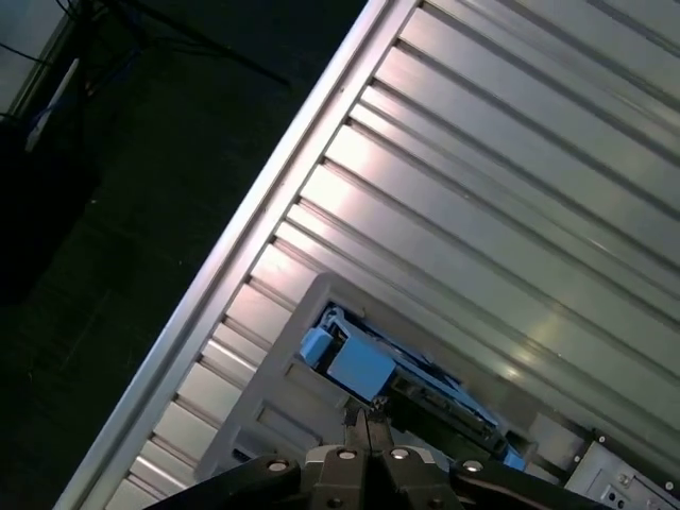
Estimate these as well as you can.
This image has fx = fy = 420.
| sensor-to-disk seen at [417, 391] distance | 202 millimeters |
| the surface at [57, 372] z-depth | 1161 millimeters |
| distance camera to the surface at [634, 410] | 353 millimeters |
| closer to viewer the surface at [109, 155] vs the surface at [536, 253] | The surface at [536, 253] |
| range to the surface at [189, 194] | 1159 millimeters |
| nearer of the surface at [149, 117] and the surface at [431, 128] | The surface at [431, 128] |
